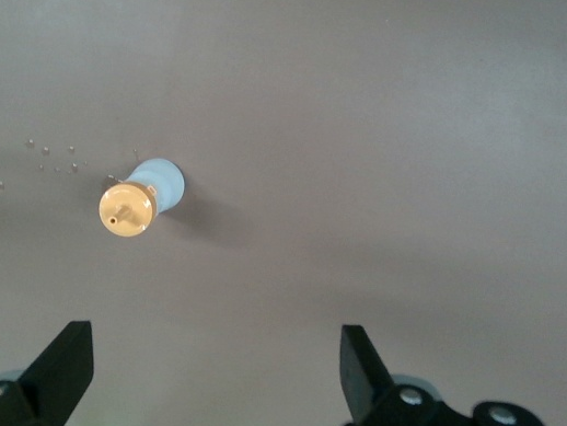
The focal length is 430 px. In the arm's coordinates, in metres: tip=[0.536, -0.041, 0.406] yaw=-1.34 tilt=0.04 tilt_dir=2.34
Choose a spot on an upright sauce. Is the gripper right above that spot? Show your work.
Upright sauce: at (137, 200)
Spot straight below the gripper: (247, 182)
Offset right in the picture ≈ -0.101 m
Offset up in the picture ≈ 0.007 m (as if seen from straight overhead; perspective puts the point's pixel below the landing spot)
Picture right, in the arm's axes = (cos(yaw), sin(yaw)) = (cos(-1.34), sin(-1.34)) = (0.229, -0.973)
Picture up, in the arm's axes = (-sin(yaw), cos(yaw)) = (0.973, 0.229)
Move = offset right * picture right + offset up * picture up = -0.101 * (0.229, -0.973) + 0.007 * (0.973, 0.229) = (-0.016, 0.100) m
New position = tip + move = (0.536, -0.041) + (-0.016, 0.100) = (0.520, 0.059) m
Distance to move = sqrt((-0.016)^2 + 0.100^2) = 0.101 m
Lined up (within 0.02 m)? 0.101 >= 0.02, so no
